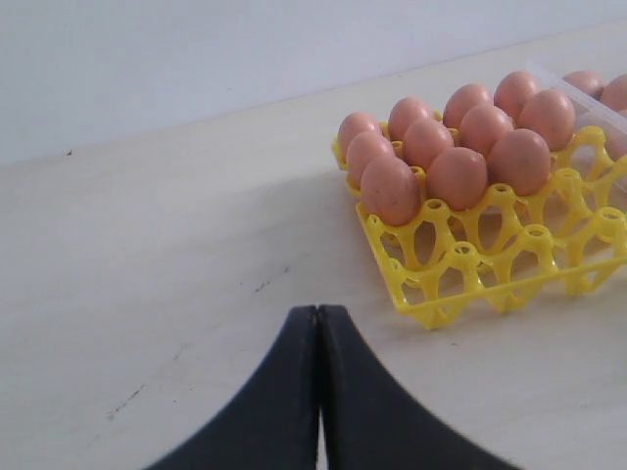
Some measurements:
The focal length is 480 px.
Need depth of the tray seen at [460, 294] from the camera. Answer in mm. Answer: 295mm.
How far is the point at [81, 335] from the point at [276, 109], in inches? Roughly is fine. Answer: 15in.
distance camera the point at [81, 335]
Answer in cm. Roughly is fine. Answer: 37cm.
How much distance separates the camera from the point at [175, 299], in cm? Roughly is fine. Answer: 38cm.
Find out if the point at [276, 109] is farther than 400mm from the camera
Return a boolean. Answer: True
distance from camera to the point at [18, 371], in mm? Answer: 352mm.
